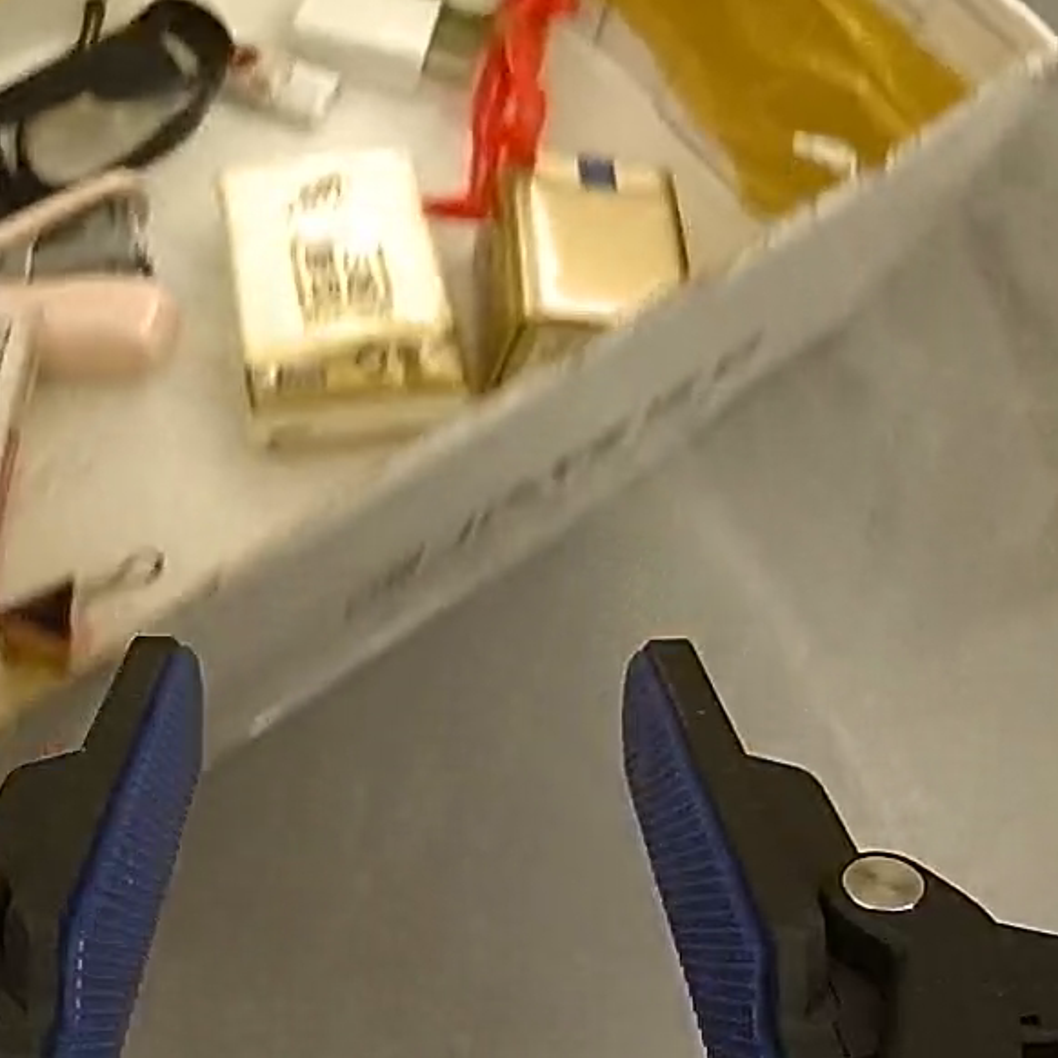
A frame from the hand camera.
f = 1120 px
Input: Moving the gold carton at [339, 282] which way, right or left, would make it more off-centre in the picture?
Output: Left
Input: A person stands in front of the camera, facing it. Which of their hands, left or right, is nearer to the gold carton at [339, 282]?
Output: Right
